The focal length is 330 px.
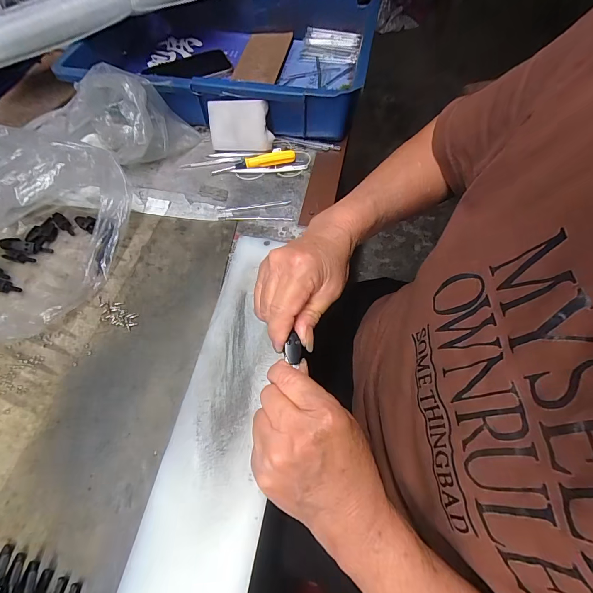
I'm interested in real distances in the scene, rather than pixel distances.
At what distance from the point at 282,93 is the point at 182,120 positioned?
0.528 feet

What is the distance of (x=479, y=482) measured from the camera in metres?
0.188

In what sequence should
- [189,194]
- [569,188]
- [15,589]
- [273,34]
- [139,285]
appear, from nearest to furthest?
[569,188]
[15,589]
[139,285]
[189,194]
[273,34]

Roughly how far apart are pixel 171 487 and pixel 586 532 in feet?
0.874

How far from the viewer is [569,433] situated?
0.156 m

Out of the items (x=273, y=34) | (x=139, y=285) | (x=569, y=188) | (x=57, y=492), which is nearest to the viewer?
(x=569, y=188)

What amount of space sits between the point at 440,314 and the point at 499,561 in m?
0.140

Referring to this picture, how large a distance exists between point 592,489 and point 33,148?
0.524 metres

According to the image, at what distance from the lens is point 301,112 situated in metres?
0.421

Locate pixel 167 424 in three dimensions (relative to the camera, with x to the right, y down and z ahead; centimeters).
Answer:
(-11.9, 11.6, 29.7)

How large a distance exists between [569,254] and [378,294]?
1.015 ft

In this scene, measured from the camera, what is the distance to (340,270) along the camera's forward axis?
0.255 meters

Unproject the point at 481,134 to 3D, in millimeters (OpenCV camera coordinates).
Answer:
(144, -127, 259)

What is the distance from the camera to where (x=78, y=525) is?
26.4 cm

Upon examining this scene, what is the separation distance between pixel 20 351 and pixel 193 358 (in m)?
0.179

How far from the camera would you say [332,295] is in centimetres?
25.5

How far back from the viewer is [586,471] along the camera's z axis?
5.77 inches

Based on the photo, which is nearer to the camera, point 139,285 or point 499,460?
point 499,460

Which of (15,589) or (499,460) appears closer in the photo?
(499,460)

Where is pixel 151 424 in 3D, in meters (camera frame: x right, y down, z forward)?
(-0.134, 0.117, 0.298)

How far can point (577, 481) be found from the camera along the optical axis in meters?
0.149

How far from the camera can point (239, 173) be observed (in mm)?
438
